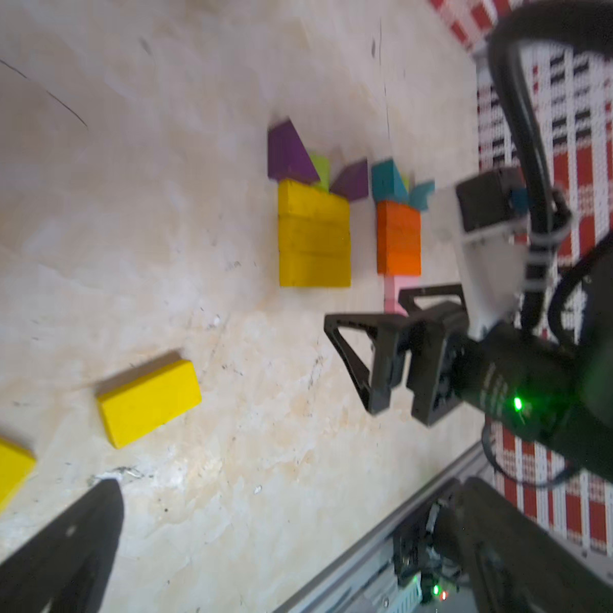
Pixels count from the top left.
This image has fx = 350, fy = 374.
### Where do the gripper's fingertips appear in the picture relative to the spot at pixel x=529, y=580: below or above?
Above.

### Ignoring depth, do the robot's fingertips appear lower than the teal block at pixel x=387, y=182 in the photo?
Yes.

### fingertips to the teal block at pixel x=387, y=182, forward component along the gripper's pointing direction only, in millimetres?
362 millimetres.

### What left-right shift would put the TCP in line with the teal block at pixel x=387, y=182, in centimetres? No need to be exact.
Right 12 centimetres.

